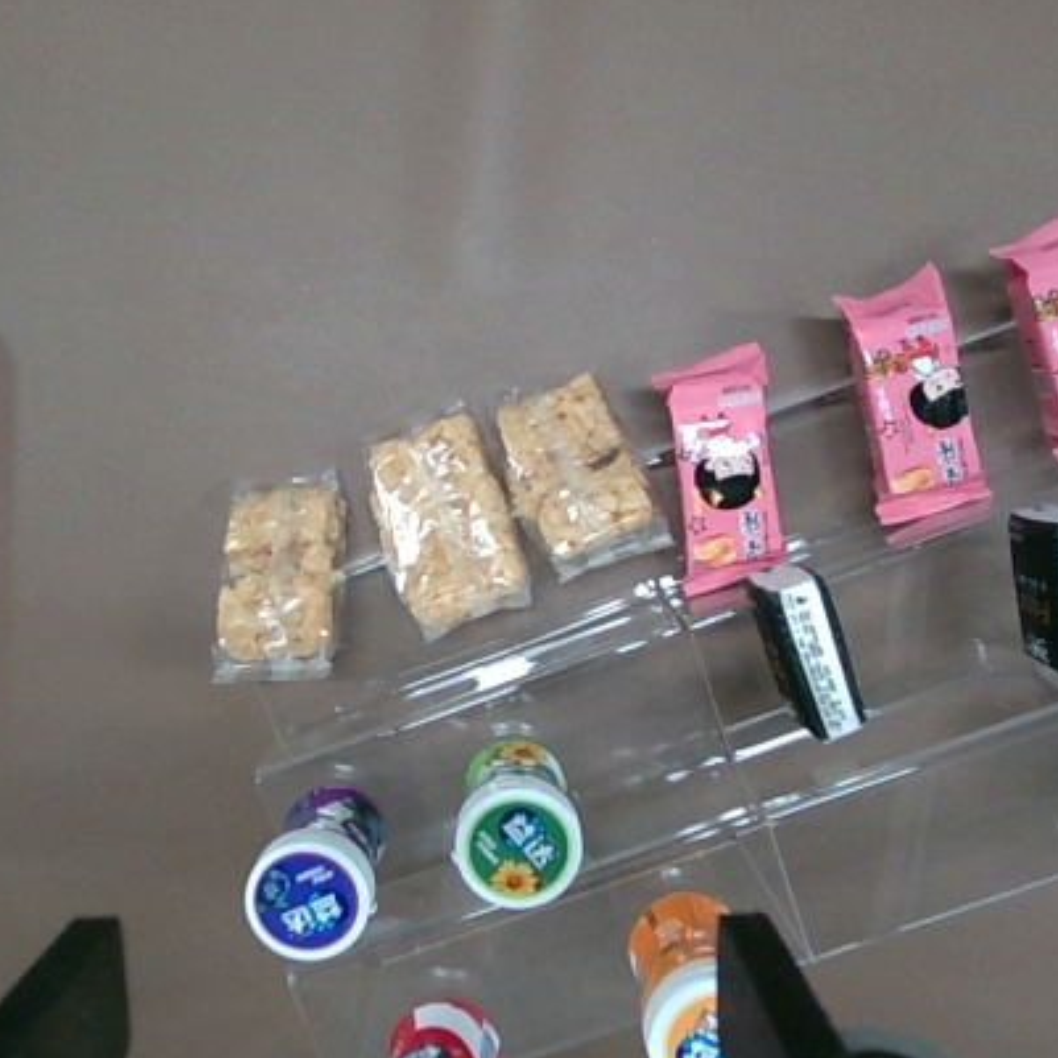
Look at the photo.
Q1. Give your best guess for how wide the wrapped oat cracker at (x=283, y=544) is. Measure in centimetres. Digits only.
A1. 6.3

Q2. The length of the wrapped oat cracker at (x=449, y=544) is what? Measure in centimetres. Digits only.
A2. 11.4

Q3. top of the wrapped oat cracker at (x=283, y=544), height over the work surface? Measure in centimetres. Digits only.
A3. 5.5

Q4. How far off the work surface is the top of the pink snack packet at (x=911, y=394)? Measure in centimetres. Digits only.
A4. 6.7

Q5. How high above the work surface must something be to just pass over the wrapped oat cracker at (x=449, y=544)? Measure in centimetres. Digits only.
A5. 5.6

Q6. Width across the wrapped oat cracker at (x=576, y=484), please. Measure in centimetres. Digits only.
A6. 7.1

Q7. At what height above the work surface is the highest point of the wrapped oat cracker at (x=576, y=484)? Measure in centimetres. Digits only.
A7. 5.8

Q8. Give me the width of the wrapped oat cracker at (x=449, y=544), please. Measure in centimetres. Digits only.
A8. 7.2

